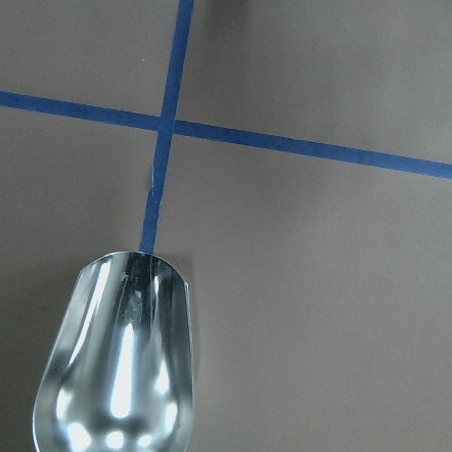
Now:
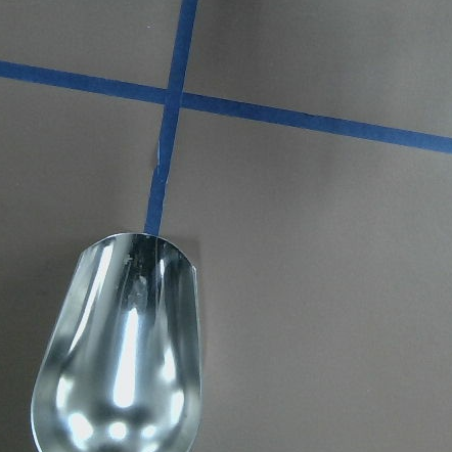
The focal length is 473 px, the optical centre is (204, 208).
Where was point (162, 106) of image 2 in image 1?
[155, 133]
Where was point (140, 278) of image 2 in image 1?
[136, 293]
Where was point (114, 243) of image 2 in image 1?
[111, 261]
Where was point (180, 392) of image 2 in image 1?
[174, 403]
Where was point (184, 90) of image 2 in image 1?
[176, 118]
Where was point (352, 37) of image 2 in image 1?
[332, 68]
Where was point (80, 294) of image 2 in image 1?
[79, 309]
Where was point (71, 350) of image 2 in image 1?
[70, 363]
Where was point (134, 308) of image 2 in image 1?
[130, 323]
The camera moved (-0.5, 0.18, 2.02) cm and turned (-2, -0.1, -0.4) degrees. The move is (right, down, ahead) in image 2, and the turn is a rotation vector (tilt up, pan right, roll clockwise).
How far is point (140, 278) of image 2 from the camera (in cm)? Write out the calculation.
Same point in image 1: (136, 293)
Lens distortion: small
Without the rotation = (136, 293) rotated by (2, 0.1, 0.4) degrees = (137, 276)
Parallax in x = 137 − 140 = -3 px, too small to triangulate
Depth by eye ≈ 29.4 cm
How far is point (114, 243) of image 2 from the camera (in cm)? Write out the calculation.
Same point in image 1: (111, 261)
Lens distortion: small
Without the rotation = (111, 261) rotated by (2, 0.1, 0.4) degrees = (112, 244)
Parallax in x = 112 − 114 = -2 px, too small to triangulate
Depth by eye ≈ 29.7 cm
